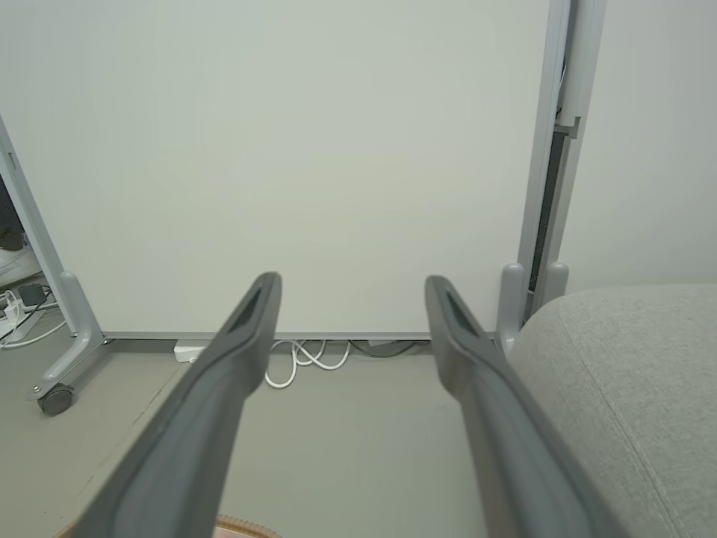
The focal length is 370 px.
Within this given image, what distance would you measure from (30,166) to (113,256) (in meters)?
0.227

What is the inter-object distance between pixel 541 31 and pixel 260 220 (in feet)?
1.805

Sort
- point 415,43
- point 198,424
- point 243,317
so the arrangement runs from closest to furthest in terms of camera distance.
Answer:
point 198,424 → point 243,317 → point 415,43

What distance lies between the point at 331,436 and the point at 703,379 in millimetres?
551

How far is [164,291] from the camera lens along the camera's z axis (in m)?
0.792

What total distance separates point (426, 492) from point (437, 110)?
1.970 ft

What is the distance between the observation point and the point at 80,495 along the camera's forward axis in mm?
579

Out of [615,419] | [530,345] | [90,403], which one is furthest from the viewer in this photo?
[90,403]

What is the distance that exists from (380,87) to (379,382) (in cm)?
56.4

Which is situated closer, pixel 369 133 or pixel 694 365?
pixel 694 365

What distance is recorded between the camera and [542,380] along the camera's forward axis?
361 millimetres

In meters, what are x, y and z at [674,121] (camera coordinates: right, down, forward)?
(0.496, -0.232, 0.552)

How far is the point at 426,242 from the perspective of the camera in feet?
2.256

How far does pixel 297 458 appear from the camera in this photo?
2.061 ft

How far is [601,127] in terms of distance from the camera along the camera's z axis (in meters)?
0.569

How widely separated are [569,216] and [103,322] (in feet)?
3.372

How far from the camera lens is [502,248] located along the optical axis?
682mm

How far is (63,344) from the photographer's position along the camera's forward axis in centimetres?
95.9

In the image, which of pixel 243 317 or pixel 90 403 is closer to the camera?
pixel 243 317

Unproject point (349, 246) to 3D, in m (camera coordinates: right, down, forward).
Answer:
(-0.018, -0.042, 0.705)

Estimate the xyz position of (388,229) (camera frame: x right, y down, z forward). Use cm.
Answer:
(5.4, -7.3, 68.2)

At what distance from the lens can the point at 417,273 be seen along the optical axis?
71.8cm

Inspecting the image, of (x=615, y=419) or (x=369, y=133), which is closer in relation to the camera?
(x=615, y=419)
